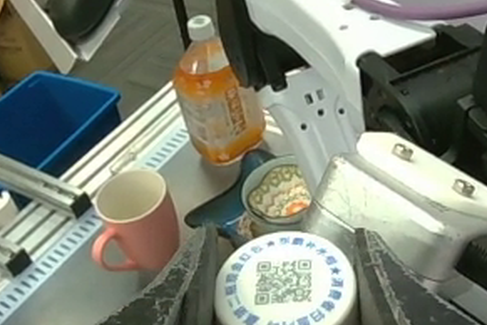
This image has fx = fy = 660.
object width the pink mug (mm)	87
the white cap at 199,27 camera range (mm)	799
